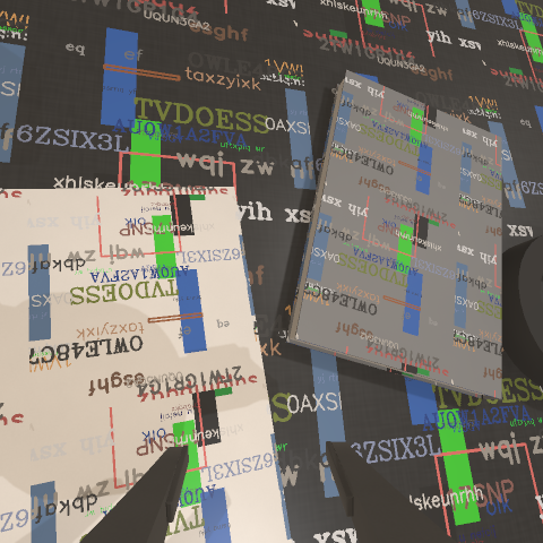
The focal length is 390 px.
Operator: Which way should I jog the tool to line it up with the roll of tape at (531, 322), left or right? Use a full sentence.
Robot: With the gripper as reference, the roll of tape sits to the right.
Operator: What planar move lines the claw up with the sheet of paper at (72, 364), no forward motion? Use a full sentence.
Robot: To line the gripper up with the sheet of paper, it should move 8.9 centimetres to the left and 2.7 centimetres up.
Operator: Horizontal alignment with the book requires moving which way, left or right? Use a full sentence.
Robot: The lateral correction needed for the book is to the right.
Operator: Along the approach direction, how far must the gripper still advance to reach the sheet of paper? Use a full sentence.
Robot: Projected onto the approach axis, the distance from the fingertips to the sheet of paper comes to 3.0 centimetres.
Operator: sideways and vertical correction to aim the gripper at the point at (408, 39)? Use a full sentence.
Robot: In the wrist camera view, aligning the jaws with the point at (408, 39) takes a move of 13.3 centimetres to the right and 25.4 centimetres up.
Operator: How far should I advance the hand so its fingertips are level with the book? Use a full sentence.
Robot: Looking down the gripper's axis, the fingertips are behind the book by 9.2 centimetres.
